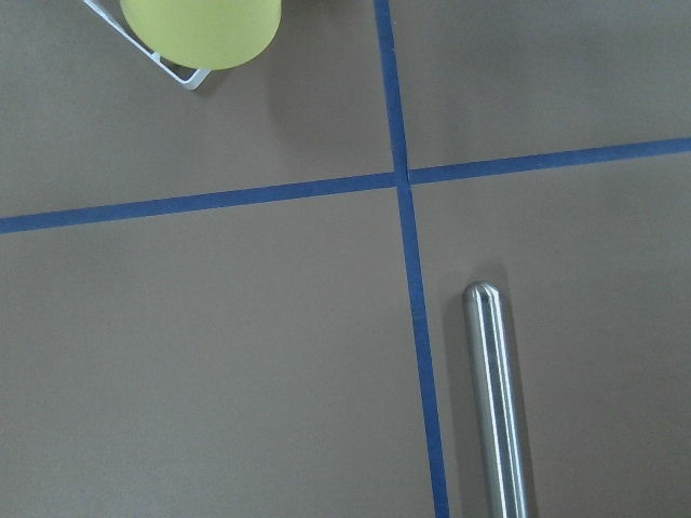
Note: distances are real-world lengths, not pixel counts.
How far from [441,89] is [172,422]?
0.933 feet

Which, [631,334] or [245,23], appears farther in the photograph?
[631,334]

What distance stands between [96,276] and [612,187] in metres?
0.35

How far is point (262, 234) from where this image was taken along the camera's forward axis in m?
0.33

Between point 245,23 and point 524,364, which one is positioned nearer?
point 245,23

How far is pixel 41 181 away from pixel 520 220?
315 mm

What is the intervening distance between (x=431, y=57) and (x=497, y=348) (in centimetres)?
19.7

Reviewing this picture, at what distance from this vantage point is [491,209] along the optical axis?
1.107 ft

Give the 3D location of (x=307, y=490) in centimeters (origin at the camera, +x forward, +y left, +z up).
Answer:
(34.2, 2.7, -15.6)

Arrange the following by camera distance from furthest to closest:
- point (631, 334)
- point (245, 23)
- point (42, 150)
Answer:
point (631, 334)
point (42, 150)
point (245, 23)

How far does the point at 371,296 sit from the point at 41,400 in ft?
0.75

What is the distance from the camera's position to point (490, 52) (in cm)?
33.2

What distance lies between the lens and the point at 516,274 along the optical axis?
1.116 ft

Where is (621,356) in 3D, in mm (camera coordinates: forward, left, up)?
(348, -191, -66)

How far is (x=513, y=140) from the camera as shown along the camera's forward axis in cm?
33.6

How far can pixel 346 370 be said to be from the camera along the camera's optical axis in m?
0.34

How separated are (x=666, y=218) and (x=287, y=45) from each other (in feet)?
0.92

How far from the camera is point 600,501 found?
35.3 cm

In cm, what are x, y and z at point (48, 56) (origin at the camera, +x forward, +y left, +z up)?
(31.8, 19.0, 13.1)

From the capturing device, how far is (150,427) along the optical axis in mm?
334

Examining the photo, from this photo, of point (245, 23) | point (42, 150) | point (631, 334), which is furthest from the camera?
point (631, 334)

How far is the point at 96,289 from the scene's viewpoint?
12.90 inches
